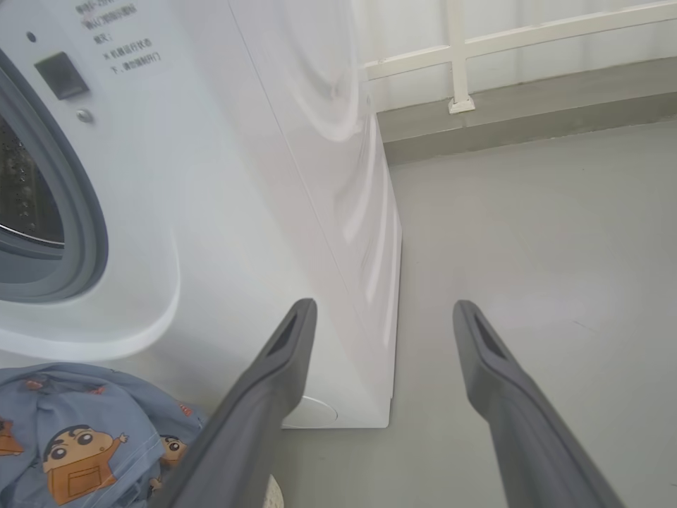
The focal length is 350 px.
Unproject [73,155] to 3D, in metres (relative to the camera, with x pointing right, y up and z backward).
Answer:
(-0.177, 0.065, -0.251)

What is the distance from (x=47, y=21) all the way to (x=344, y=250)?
0.800 feet

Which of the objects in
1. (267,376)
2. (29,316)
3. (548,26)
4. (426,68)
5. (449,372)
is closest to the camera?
(267,376)

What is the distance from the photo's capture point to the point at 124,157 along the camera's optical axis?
0.240 m

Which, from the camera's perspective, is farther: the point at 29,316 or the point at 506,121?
the point at 506,121

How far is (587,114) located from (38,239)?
3.637 feet

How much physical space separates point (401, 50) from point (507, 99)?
1.092ft

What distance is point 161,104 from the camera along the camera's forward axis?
0.193m

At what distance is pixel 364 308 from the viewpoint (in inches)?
15.30

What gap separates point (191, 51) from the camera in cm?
17.5

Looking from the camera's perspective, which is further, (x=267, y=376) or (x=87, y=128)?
(x=87, y=128)

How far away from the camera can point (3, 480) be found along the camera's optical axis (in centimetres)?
22.0

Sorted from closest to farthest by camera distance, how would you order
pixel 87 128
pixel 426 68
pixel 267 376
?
1. pixel 267 376
2. pixel 87 128
3. pixel 426 68

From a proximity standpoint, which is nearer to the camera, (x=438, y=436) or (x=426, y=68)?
(x=438, y=436)

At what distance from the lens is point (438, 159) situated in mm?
994

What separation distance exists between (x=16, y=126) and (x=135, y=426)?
217 millimetres

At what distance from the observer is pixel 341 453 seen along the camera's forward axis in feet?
1.467

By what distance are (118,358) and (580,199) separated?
82.7cm

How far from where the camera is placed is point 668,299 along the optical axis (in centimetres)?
45.5

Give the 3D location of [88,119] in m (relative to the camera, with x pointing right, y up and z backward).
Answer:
(-0.151, 0.081, -0.227)

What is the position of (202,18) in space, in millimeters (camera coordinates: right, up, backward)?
(-65, 112, -179)

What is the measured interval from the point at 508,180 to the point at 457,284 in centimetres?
35.9

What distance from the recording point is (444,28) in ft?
3.103
